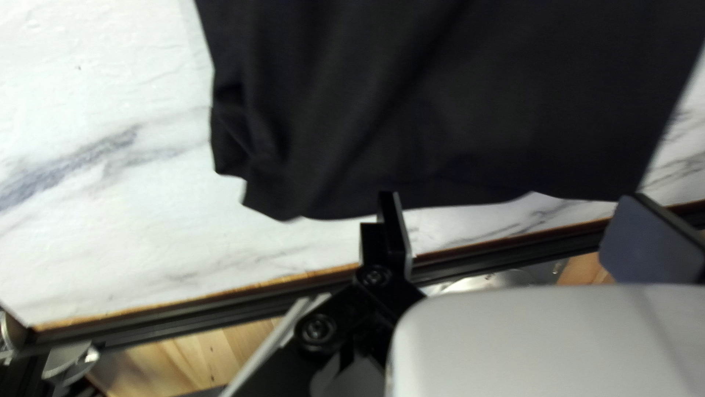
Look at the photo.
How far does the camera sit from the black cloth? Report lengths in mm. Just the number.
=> 202
